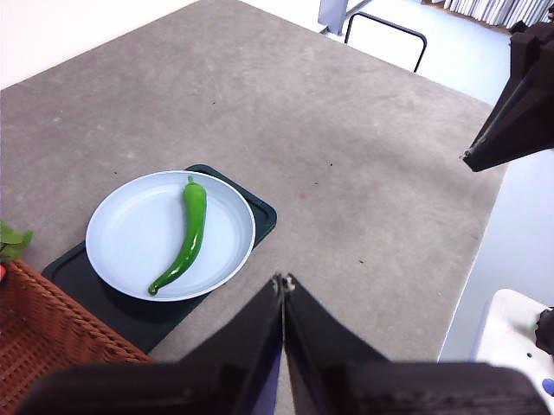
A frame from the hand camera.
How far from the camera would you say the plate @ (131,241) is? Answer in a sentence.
The range from the camera to the plate @ (131,241) is 501 mm.
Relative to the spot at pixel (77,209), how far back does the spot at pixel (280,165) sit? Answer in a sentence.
Along the optical axis, the spot at pixel (280,165) is offset behind the spot at pixel (77,209) by 98 mm.
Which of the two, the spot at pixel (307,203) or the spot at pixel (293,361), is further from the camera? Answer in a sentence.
Between the spot at pixel (293,361) and the spot at pixel (307,203), the one that lies farther from the camera is the spot at pixel (307,203).
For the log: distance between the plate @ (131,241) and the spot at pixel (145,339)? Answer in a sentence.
The distance separating the plate @ (131,241) and the spot at pixel (145,339) is roughly 133 mm.
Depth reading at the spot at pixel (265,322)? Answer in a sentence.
The range from the camera to the spot at pixel (265,322) is 95 mm.
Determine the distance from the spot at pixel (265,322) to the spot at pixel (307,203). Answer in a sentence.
In the real scene, the spot at pixel (265,322) and the spot at pixel (307,203) are separated by 488 mm, point to point.
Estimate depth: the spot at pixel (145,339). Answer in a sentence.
Along the camera's viewing axis, the spot at pixel (145,339) is 424 mm out.
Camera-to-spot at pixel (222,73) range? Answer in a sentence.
The camera is separated from the spot at pixel (222,73) by 766 mm.
